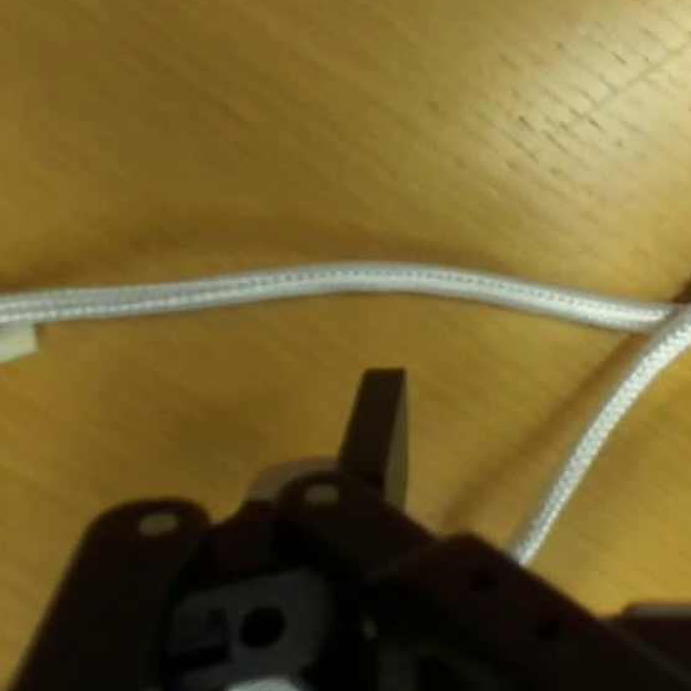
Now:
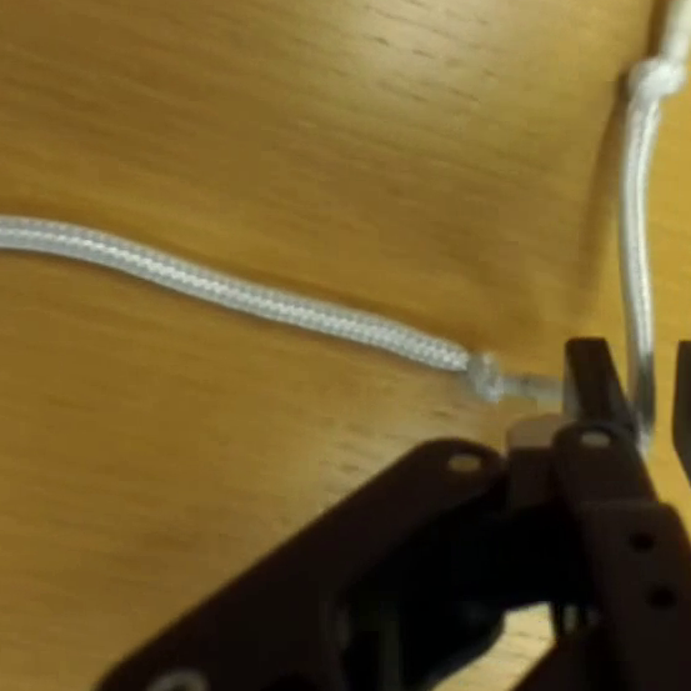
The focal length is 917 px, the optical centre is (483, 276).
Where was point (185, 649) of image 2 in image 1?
on the gripper
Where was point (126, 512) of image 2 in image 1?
out of view
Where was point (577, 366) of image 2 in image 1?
on the gripper
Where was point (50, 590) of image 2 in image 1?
out of view
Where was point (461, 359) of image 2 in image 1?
out of view
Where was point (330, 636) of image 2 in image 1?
on the gripper
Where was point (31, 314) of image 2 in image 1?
out of view
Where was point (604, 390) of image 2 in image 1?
on the gripper
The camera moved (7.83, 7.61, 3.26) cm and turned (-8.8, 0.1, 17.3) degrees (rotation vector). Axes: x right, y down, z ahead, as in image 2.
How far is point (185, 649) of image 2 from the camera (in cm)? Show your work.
In image 1: it moves with the camera, so can't triangulate
Estimated depth ≈ 8.8 cm
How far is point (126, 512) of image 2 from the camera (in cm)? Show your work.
In image 1: out of view, so can't triangulate
Estimated depth ≈ 19.5 cm
